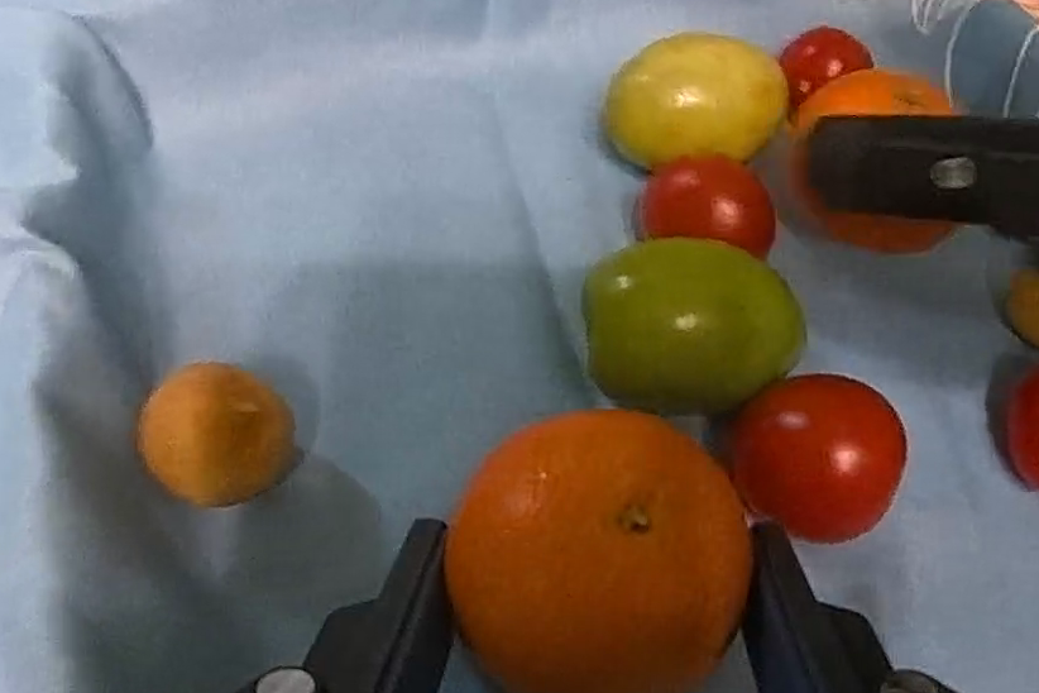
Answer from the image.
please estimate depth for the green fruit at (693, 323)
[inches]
5.2 inches

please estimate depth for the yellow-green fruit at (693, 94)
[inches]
6.5 inches

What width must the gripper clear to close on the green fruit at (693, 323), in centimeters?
4.0 centimeters

